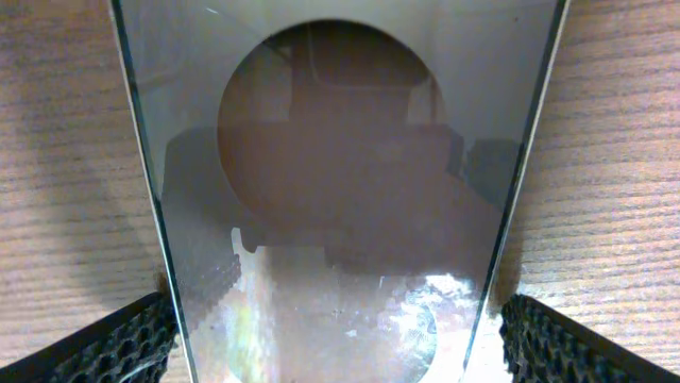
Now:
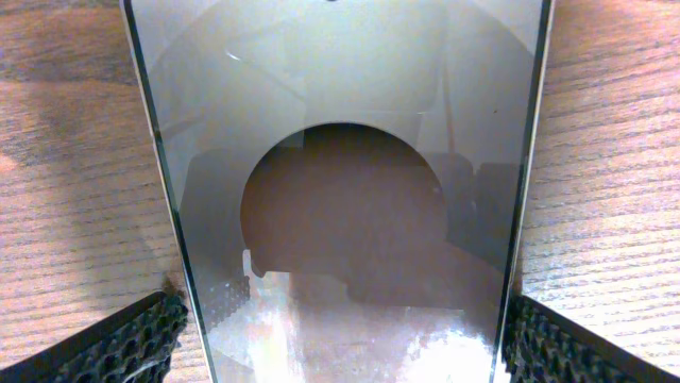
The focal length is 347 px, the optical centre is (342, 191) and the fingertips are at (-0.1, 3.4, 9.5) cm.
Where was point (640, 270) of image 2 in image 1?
[634, 223]
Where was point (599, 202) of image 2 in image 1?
[605, 147]
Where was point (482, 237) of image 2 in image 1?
[483, 174]
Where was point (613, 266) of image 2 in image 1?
[609, 217]
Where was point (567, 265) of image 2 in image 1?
[563, 213]
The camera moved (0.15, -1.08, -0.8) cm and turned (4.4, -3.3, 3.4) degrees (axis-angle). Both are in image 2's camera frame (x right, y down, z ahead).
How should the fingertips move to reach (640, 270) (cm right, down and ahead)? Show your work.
In image 1: (634, 223)
Lens distortion: small
Without the rotation = (634, 223) rotated by (-4.4, 3.3, -3.4) degrees = (675, 233)
Parallax in y = 233 − 270 = -37 px
Pixels from centre = 233 − 191 = 42 px
Depth = (focal length × move down − pixels from centre × move ahead) / parallax = (347 × (-1.08) − 42 × (-0.8)) / (-37) = (-374.76 − (-33.6)) / (-37) = -341.16 / (-37) = 9.2 cm
Right of the camera = (x − centre x) × depth / focal length = (640 − 342) × 9.2 / 347 = 7.9 cm
Down from the camera = (y − centre y) × depth / focal length = (270 − 191) × 9.2 / 347 = 2.1 cm
Offset = (right, down, depth) − fingertips = (7.9, 2.1, 9.2) − (-0.1, 3.4, 9.5) = (8.0, -1.3, -0.3) cm
Between the fingers? no
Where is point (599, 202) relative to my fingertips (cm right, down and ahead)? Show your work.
In image 1: (605, 147)
Lens distortion: small
Without the rotation = (605, 147) rotated by (-4.4, 3.3, -3.4) degrees = (633, 156)
Parallax in y = 156 − 202 = -46 px
Pixels from centre = 156 − 191 = -35 px
Depth = (focal length × move down − pixels from centre × move ahead) / parallax = (347 × (-1.08) − (-35) × (-0.8)) / (-46) = (-374.76 − 28) / (-46) = -402.76 / (-46) = 8.8 cm
Right of the camera = (x − centre x) × depth / focal length = (599 − 342) × 8.8 / 347 = 6.5 cm
Down from the camera = (y − centre y) × depth / focal length = (202 − 191) × 8.8 / 347 = 0.3 cm
Offset = (right, down, depth) − fingertips = (6.5, 0.3, 8.8) − (-0.1, 3.4, 9.5) = (6.6, -3.1, -0.7) cm
Between the fingers? no
